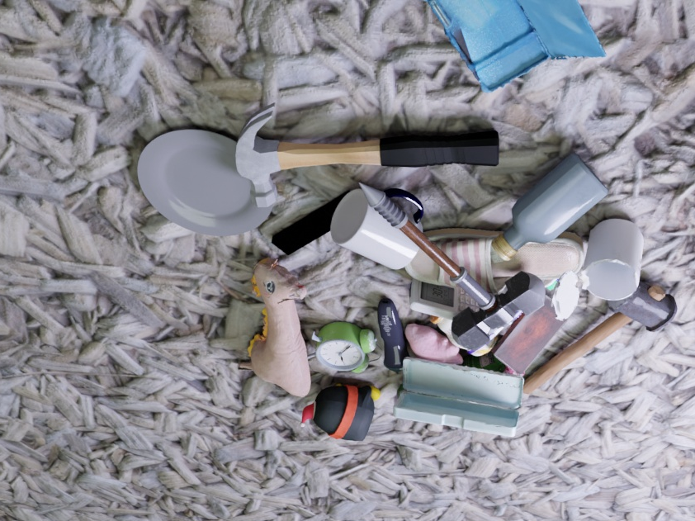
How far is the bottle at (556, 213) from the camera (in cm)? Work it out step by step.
Edges: (492, 259), (593, 172)
Actual size ≈ 17.6 cm
Size in pixels = sqrt((593 - 492)^2 + (259 - 172)^2) = 133 px
Focal length ≈ 760 px
Distance = focal length * actual size / size in pixels = 760 * 17.6 / 133 = 100.6 cm
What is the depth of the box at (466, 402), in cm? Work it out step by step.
Edges: (401, 386), (520, 407)
Actual size ≈ 19.1 cm
Size in pixels = sqrt((520 - 401)^2 + (407 - 386)^2) = 121 px
Distance = focal length * actual size / size in pixels = 760 * 19.1 / 121 = 120.0 cm
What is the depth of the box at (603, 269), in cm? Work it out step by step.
Edges: (629, 220), (564, 320)
Actual size ≈ 16.2 cm
Size in pixels = sqrt((629 - 564)^2 + (320 - 220)^2) = 119 px
Distance = focal length * actual size / size in pixels = 760 * 16.2 / 119 = 103.5 cm
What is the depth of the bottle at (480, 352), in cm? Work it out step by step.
Edges: (429, 318), (492, 348)
Actual size ≈ 10.8 cm
Size in pixels = sqrt((492 - 429)^2 + (348 - 318)^2) = 70 px
Distance = focal length * actual size / size in pixels = 760 * 10.8 / 70 = 117.3 cm
